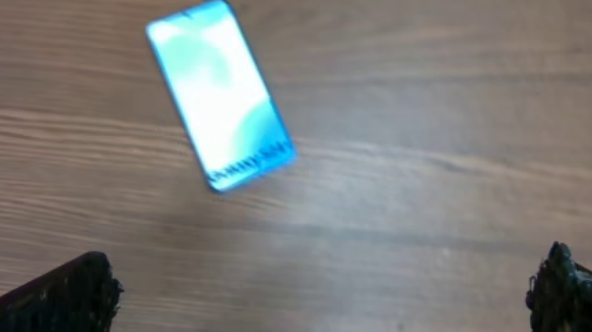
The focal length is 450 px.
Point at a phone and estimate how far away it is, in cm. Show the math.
Position in the image: (243, 146)
Opposite edges: (186, 9), (256, 176)
Size in pixels = sqrt((256 - 186)**2 + (176 - 9)**2) = 181 px
Physical size ~ 15.7 cm
Distance from the camera = focal length * physical size / size in pixels = 450 * 15.7 / 181 = 39.0 cm
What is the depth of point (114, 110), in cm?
36.9
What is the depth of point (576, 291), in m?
0.084
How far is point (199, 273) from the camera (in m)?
0.350
